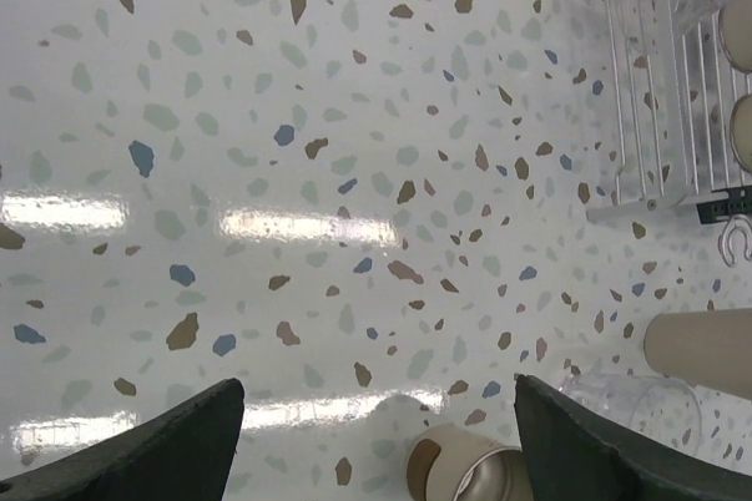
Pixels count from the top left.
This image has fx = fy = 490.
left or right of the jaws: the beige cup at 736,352 right
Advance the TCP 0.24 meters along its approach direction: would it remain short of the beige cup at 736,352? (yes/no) no
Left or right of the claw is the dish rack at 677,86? right
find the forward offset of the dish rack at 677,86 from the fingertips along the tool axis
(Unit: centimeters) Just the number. 26.6
